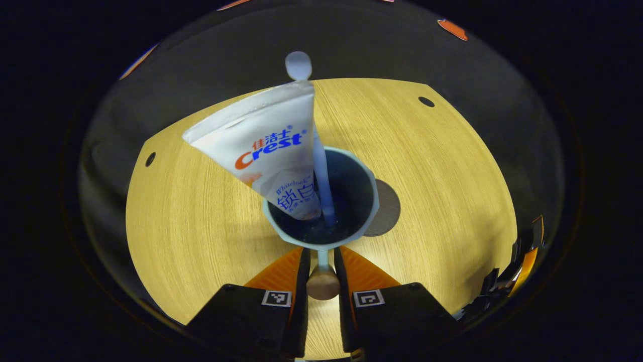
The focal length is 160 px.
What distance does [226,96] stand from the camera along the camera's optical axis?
0.36m

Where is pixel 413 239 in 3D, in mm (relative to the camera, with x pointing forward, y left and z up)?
(213, -148, -101)

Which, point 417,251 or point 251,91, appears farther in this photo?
point 251,91

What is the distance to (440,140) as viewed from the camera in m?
0.30

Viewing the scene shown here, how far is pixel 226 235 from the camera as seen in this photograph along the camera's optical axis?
0.734 ft

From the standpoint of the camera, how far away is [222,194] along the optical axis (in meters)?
0.26

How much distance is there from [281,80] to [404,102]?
1.208 ft

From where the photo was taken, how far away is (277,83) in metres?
0.38

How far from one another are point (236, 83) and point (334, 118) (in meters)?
0.32

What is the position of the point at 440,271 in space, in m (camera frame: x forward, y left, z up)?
(0.181, -0.210, -0.176)

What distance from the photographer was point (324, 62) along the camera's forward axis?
335mm

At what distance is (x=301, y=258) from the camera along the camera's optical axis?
114mm

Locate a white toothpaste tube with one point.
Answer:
[271, 151]

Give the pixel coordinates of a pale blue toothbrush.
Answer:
(298,66)

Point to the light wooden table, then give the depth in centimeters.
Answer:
(191, 216), 23.9 centimeters

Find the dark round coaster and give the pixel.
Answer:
(389, 211)

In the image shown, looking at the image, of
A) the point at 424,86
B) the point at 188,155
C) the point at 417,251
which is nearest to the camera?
the point at 417,251

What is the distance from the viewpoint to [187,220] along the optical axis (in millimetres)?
235

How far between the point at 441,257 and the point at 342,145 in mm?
304

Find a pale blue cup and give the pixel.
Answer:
(354,193)

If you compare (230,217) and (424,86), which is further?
(424,86)

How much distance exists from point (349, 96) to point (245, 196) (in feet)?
1.22
